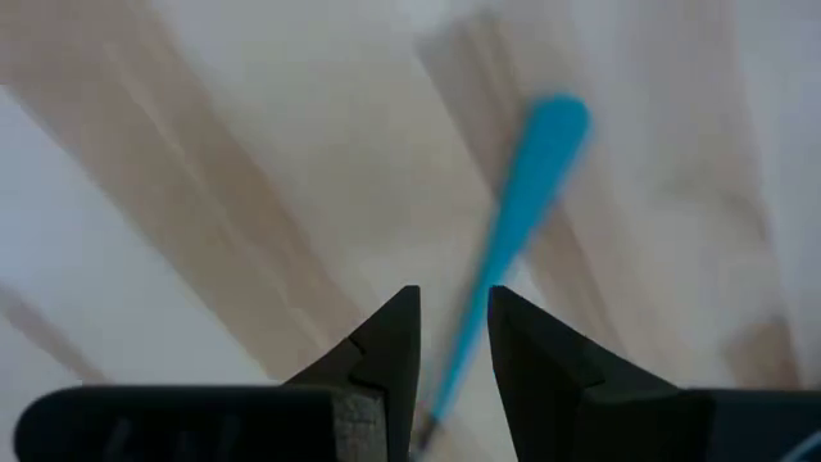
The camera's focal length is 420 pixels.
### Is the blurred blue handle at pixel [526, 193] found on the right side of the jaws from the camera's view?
Yes

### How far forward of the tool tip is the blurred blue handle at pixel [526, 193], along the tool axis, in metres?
0.032

